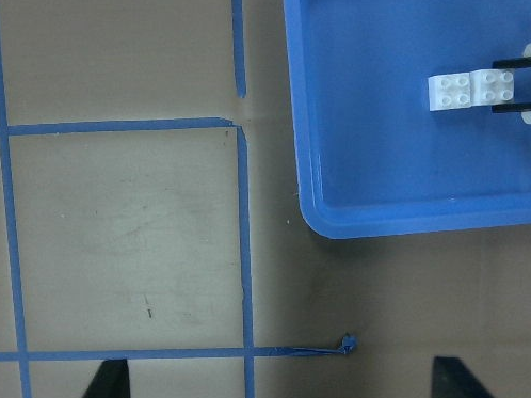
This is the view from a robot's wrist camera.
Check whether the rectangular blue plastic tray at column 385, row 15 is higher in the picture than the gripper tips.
yes
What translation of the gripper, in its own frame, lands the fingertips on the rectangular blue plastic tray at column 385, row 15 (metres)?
0.119 to the right, 0.183 up, 0.335 forward
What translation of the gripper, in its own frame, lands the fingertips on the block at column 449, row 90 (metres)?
0.175 to the right, 0.111 up, 0.314 forward
